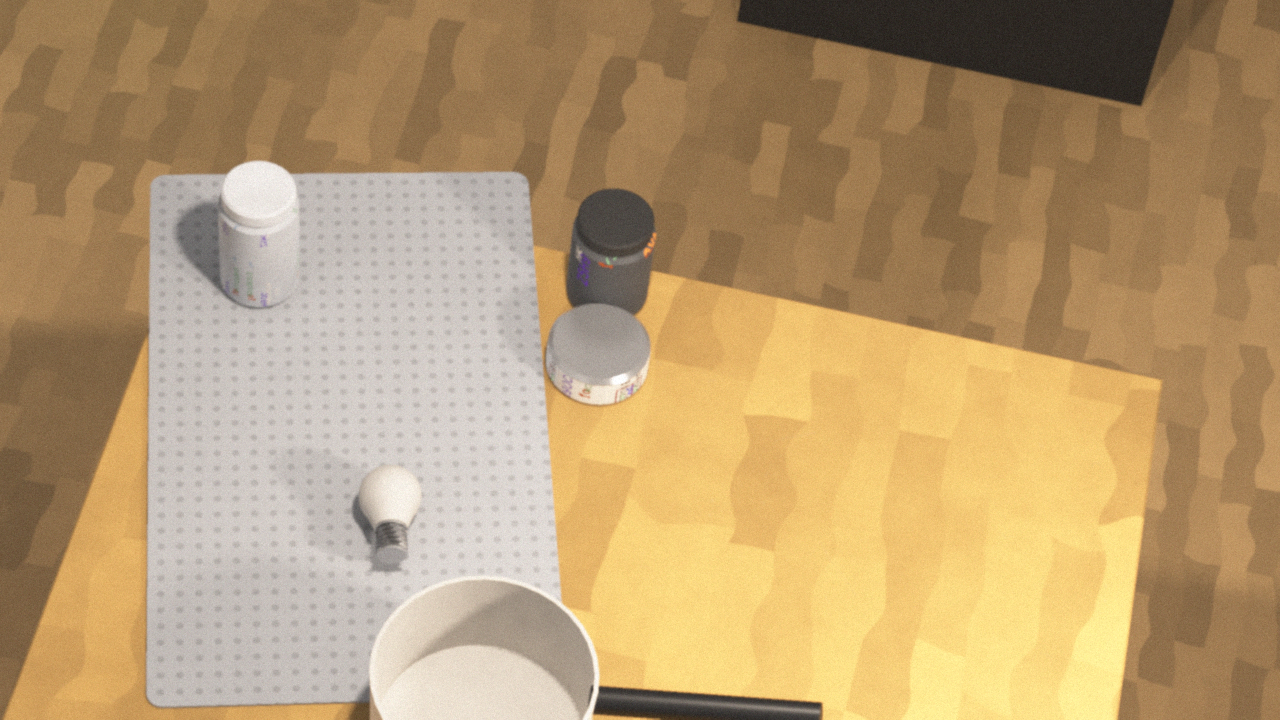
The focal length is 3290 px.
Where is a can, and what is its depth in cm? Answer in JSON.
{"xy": [598, 353], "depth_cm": 270.0}
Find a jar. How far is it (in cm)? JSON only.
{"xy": [258, 234], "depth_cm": 265.5}
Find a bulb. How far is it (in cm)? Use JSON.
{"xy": [390, 509], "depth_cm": 258.2}
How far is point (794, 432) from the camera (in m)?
2.713
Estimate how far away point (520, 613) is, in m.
2.515
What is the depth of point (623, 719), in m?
2.537
